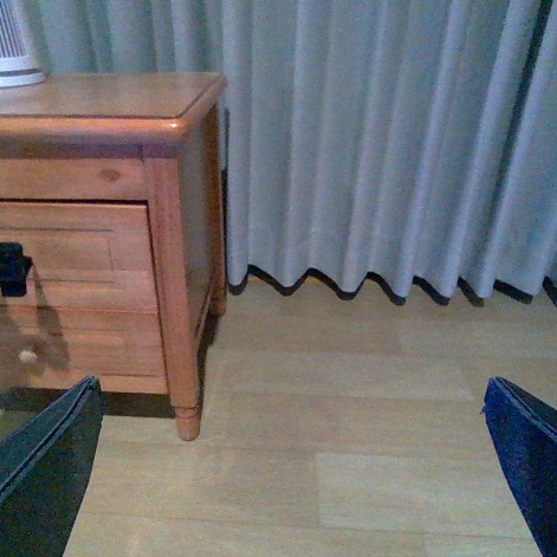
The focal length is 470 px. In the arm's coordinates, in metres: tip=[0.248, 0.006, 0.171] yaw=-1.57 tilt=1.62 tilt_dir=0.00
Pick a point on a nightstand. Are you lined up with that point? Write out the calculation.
Nightstand: pixel (170, 129)
Where the gripper would land if lowered vertically: below the image
Error right in the image ≈ -0.089 m
Error up in the image ≈ 0.406 m
Image right, in the arm's axes = (cos(yaw), sin(yaw)) = (cos(-1.57), sin(-1.57)) = (0.001, -1.000)
Image up, in the arm's axes = (-sin(yaw), cos(yaw)) = (1.000, 0.001)
Move = error right × image right + error up × image up = -0.089 × (0.001, -1.000) + 0.406 × (1.000, 0.001) = (0.406, 0.089) m
Target = tip + move = (0.248, 0.006) + (0.406, 0.089) = (0.654, 0.095) m
Length of the move = √(0.406² + 0.089²) = 0.416 m
Lined up (within 0.02 m)? 0.416 ≥ 0.02, so no
